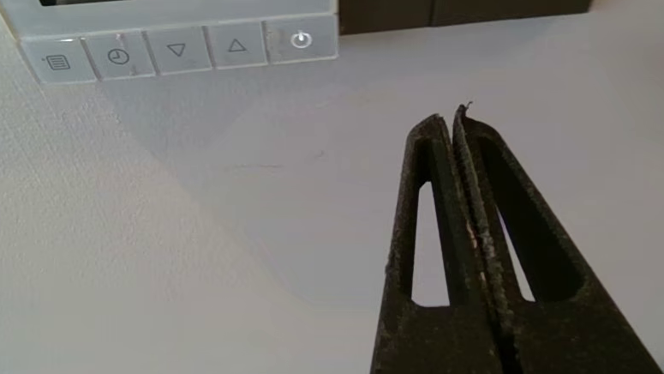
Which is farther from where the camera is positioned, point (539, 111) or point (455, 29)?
point (539, 111)

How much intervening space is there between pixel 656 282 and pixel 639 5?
0.751 ft

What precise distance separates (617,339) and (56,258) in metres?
0.23

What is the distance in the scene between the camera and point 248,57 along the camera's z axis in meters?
0.16

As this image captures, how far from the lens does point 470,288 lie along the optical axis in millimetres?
85

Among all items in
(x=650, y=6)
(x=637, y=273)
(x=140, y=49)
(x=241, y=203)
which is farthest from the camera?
(x=637, y=273)

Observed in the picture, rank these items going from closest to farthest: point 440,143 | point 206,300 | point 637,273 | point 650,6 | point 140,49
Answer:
point 440,143, point 140,49, point 650,6, point 206,300, point 637,273

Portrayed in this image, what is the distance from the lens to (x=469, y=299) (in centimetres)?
8.4

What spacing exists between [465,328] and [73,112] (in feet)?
0.51

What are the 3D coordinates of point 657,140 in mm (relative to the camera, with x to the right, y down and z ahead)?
(147, -21, 236)

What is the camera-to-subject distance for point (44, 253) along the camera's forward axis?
0.24 m

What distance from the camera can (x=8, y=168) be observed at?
0.658ft

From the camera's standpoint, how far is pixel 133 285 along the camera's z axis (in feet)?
0.85

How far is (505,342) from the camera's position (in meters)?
0.08

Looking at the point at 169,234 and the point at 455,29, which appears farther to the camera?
the point at 169,234

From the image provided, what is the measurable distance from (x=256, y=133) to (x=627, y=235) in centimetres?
21.5

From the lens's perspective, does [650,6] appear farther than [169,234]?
No

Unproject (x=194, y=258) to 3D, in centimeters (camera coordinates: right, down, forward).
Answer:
(-6.1, 3.2, 25.3)

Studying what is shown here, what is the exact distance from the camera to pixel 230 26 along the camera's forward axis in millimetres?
150

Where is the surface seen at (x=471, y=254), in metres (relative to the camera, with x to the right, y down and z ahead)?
(0.023, 0.011, 0.091)

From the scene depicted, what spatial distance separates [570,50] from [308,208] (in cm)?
12.1

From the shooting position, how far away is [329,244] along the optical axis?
0.26 metres

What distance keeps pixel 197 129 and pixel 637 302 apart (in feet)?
1.03
